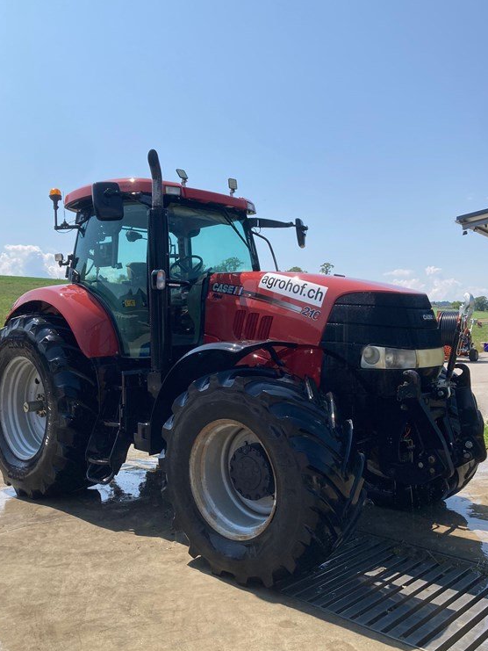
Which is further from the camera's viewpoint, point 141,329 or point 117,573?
point 141,329

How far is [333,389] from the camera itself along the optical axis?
12.5 feet

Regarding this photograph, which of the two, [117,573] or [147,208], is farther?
[147,208]

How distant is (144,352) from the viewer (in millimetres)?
4631

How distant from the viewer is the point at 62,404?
4510mm

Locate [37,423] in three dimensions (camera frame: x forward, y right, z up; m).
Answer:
(5.38, -1.83, -0.86)

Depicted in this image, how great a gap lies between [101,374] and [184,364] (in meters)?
1.00

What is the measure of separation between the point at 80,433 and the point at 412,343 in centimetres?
250

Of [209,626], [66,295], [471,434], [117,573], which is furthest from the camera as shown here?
[66,295]

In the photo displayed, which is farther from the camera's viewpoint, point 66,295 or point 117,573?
point 66,295

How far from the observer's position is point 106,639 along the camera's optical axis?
2731mm

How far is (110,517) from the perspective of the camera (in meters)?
4.41

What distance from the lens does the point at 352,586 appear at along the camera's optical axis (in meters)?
3.27

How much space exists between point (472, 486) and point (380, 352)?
7.95 ft

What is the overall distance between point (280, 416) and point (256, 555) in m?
0.75

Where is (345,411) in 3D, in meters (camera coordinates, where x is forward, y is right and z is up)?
(3.80, 0.63, -0.54)

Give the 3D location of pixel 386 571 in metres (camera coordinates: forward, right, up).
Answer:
(3.47, 0.81, -1.40)

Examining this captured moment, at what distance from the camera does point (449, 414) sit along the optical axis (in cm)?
418

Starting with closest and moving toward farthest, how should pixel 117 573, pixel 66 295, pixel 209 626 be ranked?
pixel 209 626
pixel 117 573
pixel 66 295

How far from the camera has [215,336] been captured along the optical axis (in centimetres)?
443

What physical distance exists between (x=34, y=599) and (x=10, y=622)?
0.75 feet

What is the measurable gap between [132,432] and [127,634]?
180 centimetres

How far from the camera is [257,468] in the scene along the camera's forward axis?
3.40 m
